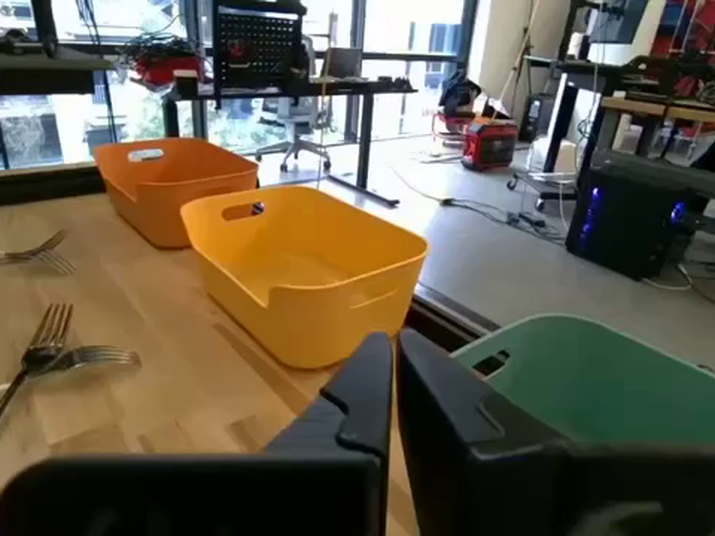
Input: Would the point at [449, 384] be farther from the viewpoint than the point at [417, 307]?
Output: No
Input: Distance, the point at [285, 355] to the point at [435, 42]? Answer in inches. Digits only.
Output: 212.4
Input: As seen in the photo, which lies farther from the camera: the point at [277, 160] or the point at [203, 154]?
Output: point at [277, 160]
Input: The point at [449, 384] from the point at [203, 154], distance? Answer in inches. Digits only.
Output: 25.8
